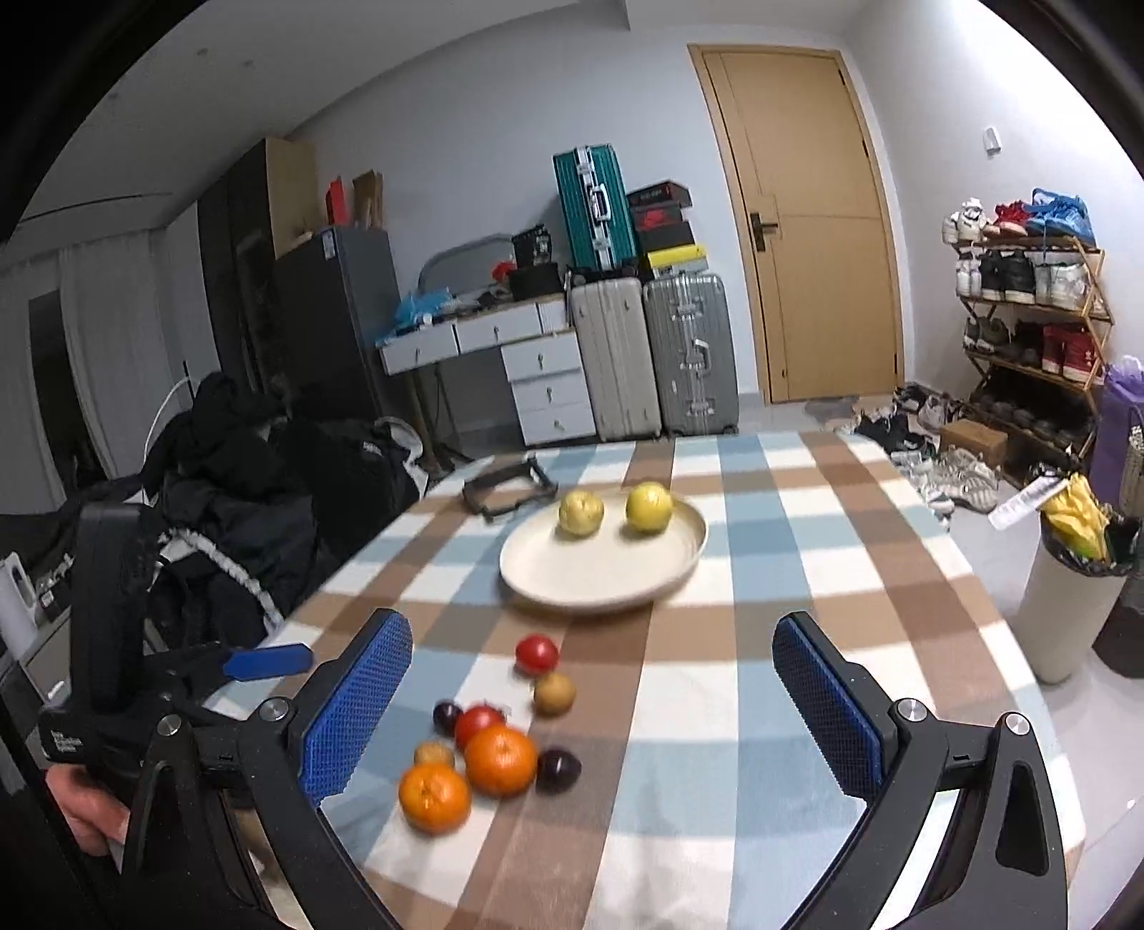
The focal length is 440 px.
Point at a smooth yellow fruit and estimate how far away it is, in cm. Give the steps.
Position in the image: (581, 511)
Edges: (575, 535), (586, 491)
Apparent span = √((586 - 575)² + (535 - 491)²) = 45 px
True span ≈ 4.7 cm
Depth = focal length · true span / apparent span = 440 · 4.7 / 45 = 46.0 cm
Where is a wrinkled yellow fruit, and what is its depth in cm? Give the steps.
Position in the image: (649, 501)
Edges: (649, 482), (649, 533)
Apparent span = 533 - 482 = 51 px
True span ≈ 5.1 cm
Depth = focal length · true span / apparent span = 440 · 5.1 / 51 = 44.0 cm
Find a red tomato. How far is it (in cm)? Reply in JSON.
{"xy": [478, 715], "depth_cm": 24.3}
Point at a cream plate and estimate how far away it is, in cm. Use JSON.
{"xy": [613, 569], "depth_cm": 40.7}
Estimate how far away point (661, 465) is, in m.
0.623
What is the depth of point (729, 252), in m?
2.025
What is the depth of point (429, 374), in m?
2.382
